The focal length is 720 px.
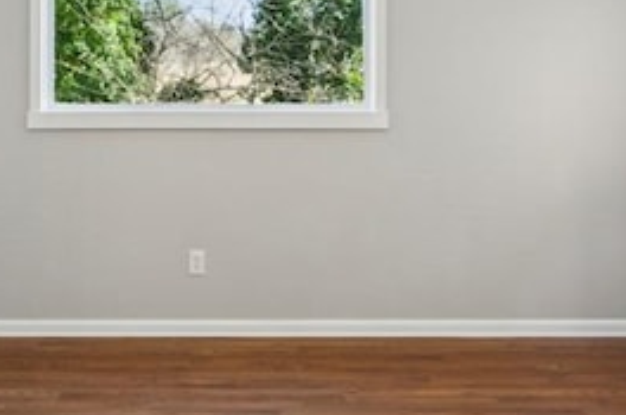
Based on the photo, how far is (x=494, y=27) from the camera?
12.5 feet

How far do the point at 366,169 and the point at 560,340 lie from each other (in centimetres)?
132

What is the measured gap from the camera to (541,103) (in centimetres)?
390

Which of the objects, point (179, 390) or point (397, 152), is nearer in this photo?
point (179, 390)

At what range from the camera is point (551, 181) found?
396cm

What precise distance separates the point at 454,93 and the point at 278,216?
1.12 metres

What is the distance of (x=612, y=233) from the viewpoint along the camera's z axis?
4.03m

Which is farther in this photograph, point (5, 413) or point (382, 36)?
point (382, 36)

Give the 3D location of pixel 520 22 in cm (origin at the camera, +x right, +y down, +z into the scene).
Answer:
(107, -98, 383)

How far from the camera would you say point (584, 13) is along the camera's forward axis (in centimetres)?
385

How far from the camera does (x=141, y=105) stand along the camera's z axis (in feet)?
12.5

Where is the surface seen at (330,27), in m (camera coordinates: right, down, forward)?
(0.09, -0.99, 3.91)

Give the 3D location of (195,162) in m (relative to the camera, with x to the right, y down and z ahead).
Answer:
(-0.63, -0.25, 3.78)

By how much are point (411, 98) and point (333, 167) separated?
546 millimetres

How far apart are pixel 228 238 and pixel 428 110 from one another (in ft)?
4.08

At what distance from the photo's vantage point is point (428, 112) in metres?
3.86

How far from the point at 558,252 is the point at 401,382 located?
121 cm

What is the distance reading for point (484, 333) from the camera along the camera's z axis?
13.2 feet

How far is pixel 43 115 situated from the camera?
363 centimetres

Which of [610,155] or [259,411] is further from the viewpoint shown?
[610,155]

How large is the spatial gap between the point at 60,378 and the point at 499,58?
2.67 metres
